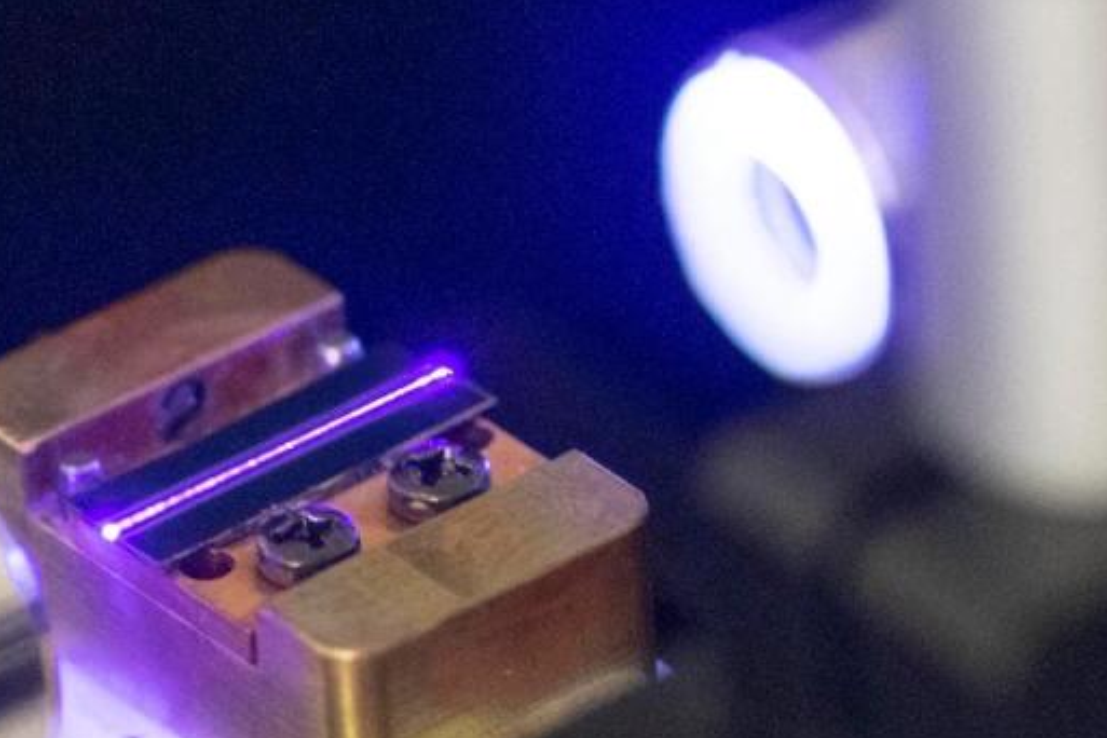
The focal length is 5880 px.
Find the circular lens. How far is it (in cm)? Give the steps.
Pixel: (777, 221)
Edges: (717, 61), (838, 380)
Span in the image = sqrt((838 - 717)^2 + (380 - 61)^2) = 341 px
Real span: about 1.6 cm
Distance from the camera = focal length * real span / span in the image = 5880 * 1.6 / 341 = 27.6 cm
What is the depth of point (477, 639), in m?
0.303
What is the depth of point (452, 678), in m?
0.303
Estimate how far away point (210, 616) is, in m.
0.308
